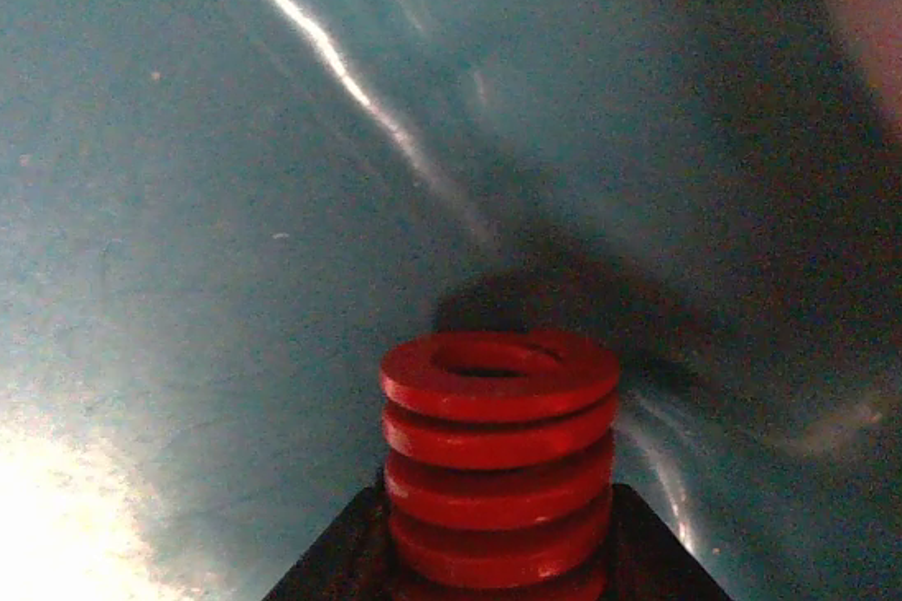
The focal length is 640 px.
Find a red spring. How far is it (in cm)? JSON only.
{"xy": [497, 437], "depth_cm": 7.0}
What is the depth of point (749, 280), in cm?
10.6
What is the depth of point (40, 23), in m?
0.073
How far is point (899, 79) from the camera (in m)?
0.108
